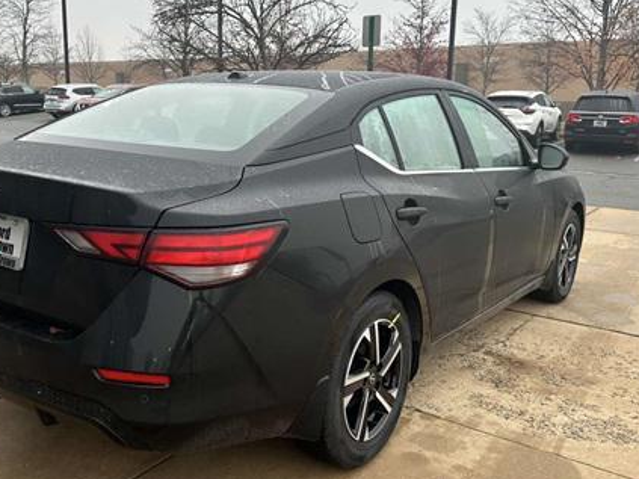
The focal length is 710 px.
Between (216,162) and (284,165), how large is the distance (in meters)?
0.25

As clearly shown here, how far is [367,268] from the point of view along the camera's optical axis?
106 inches

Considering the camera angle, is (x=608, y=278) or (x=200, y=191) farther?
(x=608, y=278)

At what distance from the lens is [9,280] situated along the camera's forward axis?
7.80ft

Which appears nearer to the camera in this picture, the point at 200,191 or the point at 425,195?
the point at 200,191

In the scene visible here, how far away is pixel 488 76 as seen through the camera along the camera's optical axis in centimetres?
4837

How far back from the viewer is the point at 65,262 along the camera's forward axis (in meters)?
2.23

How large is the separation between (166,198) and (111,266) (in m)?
0.27

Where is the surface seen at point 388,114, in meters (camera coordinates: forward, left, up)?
(3.24, -0.31, 0.56)

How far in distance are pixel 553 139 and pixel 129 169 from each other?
73.7 ft

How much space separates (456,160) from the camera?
366cm

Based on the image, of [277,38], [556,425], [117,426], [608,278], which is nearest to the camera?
[117,426]

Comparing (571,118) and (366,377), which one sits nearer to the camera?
(366,377)

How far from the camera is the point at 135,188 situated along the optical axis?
2205mm

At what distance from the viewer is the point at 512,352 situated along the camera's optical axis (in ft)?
14.1

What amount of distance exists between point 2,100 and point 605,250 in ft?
104

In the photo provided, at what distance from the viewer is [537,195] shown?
4.45m

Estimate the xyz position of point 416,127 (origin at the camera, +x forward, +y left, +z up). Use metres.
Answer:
(3.43, -0.46, 0.53)

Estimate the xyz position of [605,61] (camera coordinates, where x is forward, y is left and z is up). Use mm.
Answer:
(28635, -11061, 6939)

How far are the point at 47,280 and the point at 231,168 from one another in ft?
2.35

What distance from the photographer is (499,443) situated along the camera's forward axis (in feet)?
10.4

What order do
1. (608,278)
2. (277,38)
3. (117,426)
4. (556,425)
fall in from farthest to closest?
(277,38)
(608,278)
(556,425)
(117,426)

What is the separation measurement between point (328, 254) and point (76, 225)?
867 mm
